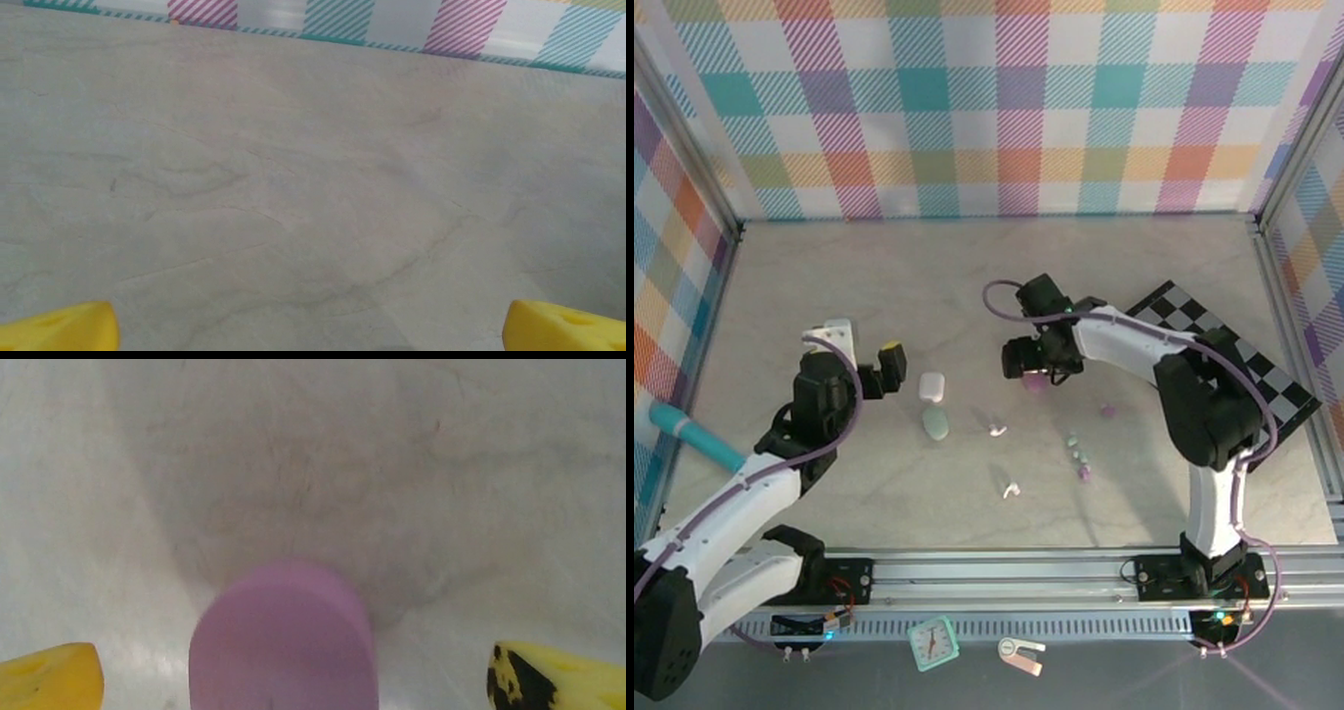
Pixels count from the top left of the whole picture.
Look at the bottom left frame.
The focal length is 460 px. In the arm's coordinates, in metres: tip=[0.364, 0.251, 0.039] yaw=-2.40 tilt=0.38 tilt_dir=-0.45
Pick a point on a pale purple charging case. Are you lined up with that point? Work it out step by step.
Pale purple charging case: pixel (283, 673)
Going straight down, the gripper lands at: (293, 666)
Error right in the picture ≈ -0.002 m
Error up in the picture ≈ -0.001 m
Picture right, in the arm's axes = (cos(yaw), sin(yaw)) = (cos(-2.40), sin(-2.40)) = (-0.737, -0.675)
Picture up, in the arm's axes = (-sin(yaw), cos(yaw)) = (0.675, -0.737)
Move = error right · picture right + error up · picture up = -0.002 · (-0.737, -0.675) + (-0.001) · (0.675, -0.737) = (0.001, 0.002) m
Target = tip + move = (0.364, 0.251) + (0.001, 0.002) = (0.365, 0.253) m
Length of the move = √(0.001² + 0.002²) = 0.002 m
Lined up (within 0.02 m)? 0.002 < 0.02, so yes
